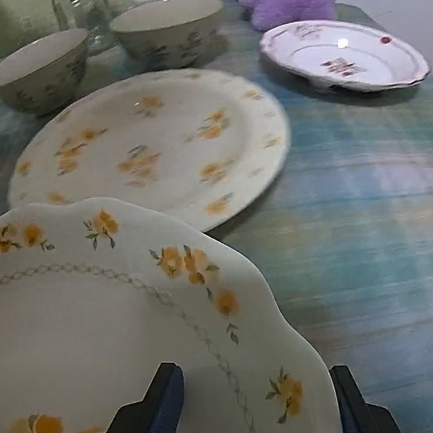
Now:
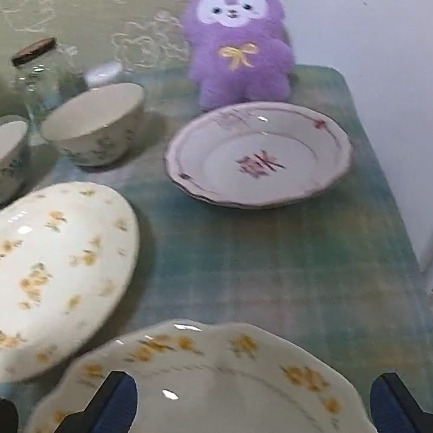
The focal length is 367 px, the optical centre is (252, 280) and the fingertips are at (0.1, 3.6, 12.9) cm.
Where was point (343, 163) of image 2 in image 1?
[424, 66]
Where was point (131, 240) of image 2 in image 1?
[273, 105]
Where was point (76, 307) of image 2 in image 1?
[214, 173]
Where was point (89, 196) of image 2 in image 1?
[193, 78]
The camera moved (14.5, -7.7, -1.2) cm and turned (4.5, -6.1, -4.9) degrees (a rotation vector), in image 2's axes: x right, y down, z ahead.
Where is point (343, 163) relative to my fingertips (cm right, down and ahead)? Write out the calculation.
Same point in image 1: (424, 66)
Lens distortion: too large to triangulate
Depth by eye ~ 30.6 cm
Right of the camera ~ 8.1 cm
Down from the camera ~ -10.4 cm
From the fingertips = (right, down, depth) - fingertips = (8.1, -10.4, 30.6) - (0.1, 3.6, 12.9) = (8.0, -14.0, 17.7) cm
Between the fingers? no
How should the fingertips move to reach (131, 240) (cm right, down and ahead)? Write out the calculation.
Same point in image 1: (273, 105)
Lens distortion: significant, but it mostly cancels in the depth
With the camera's turn undone = (273, 105) rotated by (-4.5, 6.1, 4.9) degrees = (325, 141)
Parallax in x = 325 - 131 = 194 px
Pixels from centre = 325 - 252 = 73 px
Depth = (focal length * move right - pixels from centre * move ahead) / parallax = (367 * 14.5 - 73 * (-1.2)) / 194 = (5321.5 - (-87.6)) / 194 = 5409.1 / 194 = 27.9 cm
Right of the camera ~ -9.6 cm
Down from the camera ~ -3.2 cm
From the fingertips = (right, down, depth) - fingertips = (-9.6, -3.2, 27.9) - (0.1, 3.6, 12.9) = (-9.7, -6.8, 15.0) cm
Between the fingers? no
